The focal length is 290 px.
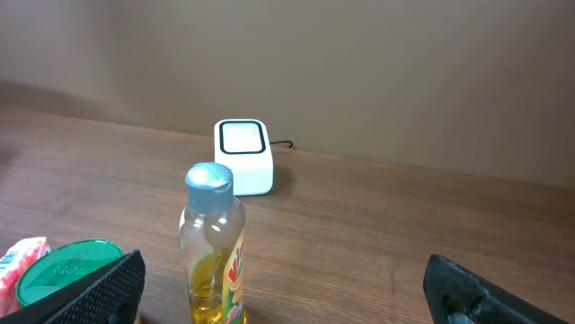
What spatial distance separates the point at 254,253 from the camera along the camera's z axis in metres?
0.353

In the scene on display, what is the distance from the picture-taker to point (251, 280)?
1.037 ft

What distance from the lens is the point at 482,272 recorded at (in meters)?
0.348

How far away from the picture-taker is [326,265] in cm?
34.3

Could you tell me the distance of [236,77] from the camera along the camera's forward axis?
608 mm

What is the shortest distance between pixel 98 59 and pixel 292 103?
18.07 inches

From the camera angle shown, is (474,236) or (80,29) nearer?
(474,236)

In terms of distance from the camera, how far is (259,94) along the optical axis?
2.014 feet

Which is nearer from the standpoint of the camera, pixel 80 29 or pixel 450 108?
pixel 450 108

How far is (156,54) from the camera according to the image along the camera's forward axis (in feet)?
2.050

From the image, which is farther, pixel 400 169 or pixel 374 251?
pixel 400 169

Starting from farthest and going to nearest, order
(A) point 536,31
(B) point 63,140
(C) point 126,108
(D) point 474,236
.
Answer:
(C) point 126,108 > (B) point 63,140 > (A) point 536,31 > (D) point 474,236

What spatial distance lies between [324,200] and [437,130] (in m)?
0.283

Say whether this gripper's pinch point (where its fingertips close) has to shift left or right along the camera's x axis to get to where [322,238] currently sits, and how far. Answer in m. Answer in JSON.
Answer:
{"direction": "right", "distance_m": 0.051}

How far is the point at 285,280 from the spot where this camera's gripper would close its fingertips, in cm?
24.4

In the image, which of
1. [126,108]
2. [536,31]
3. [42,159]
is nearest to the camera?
[536,31]

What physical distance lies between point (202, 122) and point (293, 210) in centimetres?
34.8

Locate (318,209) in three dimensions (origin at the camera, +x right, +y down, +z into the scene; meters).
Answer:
(0.052, 0.073, 0.445)

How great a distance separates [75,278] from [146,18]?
0.560m

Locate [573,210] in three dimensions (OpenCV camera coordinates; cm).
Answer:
(48.7, 8.2, 48.7)

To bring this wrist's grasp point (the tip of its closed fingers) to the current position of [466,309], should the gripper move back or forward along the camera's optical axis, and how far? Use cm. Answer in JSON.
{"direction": "back", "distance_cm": 2.1}

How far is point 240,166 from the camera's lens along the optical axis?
1.452 ft

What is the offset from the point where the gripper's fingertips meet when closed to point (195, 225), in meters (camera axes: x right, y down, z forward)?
(-0.060, 0.009, 0.103)

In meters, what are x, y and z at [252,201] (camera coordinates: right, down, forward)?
(-0.049, 0.061, 0.451)

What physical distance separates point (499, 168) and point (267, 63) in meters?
0.509

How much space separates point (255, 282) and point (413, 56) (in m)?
0.463

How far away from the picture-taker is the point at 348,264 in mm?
347
